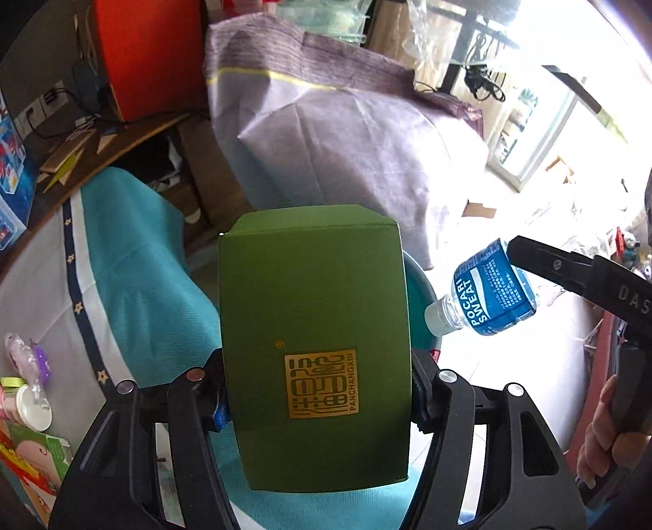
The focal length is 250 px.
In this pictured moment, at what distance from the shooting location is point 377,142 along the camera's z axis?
35.4cm

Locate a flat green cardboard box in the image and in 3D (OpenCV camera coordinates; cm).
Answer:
(313,347), at (-0.1, 2.5, 7.4)

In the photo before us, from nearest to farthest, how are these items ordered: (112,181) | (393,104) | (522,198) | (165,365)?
(165,365)
(112,181)
(393,104)
(522,198)

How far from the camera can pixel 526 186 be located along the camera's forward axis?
116.8 cm

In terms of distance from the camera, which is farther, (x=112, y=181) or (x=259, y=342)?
(x=112, y=181)

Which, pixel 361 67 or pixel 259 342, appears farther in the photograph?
pixel 361 67

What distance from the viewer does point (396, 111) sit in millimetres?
392

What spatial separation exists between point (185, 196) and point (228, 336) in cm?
54.0

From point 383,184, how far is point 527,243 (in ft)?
0.82

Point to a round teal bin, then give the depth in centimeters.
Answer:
(417, 302), 31.4 centimeters

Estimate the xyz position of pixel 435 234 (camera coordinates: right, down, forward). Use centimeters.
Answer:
(18.7, -4.9, 36.9)

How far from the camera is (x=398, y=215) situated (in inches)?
12.98

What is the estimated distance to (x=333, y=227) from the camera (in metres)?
0.08

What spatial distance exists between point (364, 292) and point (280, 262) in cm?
2.8

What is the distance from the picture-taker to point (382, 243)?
0.08 m

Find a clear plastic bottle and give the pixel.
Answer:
[484,296]

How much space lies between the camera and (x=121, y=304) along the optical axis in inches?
7.71

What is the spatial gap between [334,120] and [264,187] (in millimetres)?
172

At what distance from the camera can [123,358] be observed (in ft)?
0.56

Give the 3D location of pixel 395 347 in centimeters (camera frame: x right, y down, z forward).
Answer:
(2.5, 2.7, 7.5)
